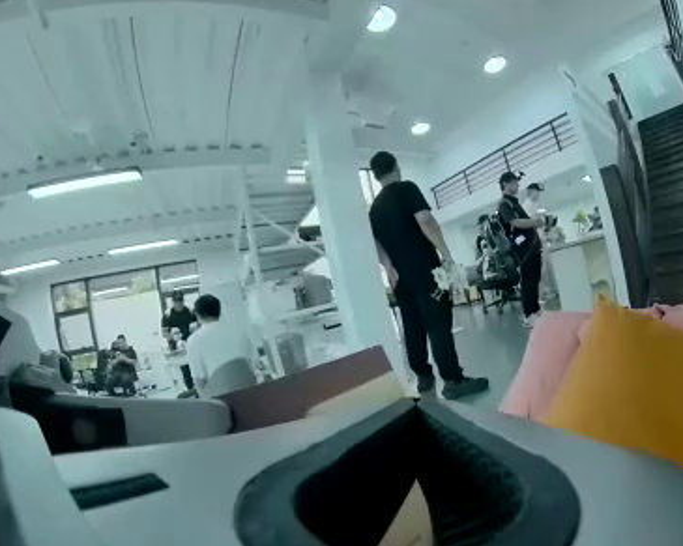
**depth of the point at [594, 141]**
The depth is 175.6 cm.

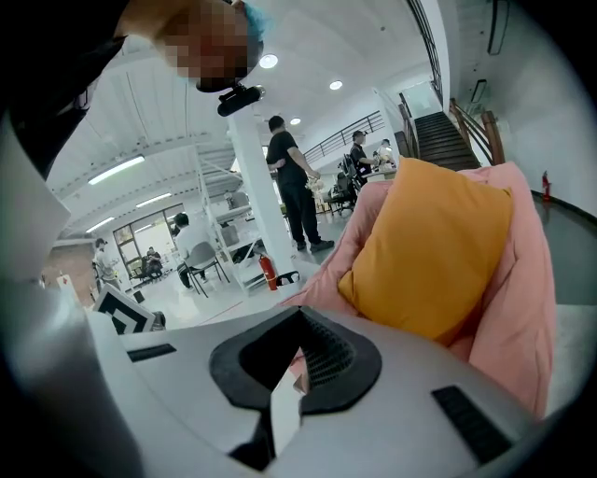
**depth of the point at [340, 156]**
The depth is 595.6 cm.

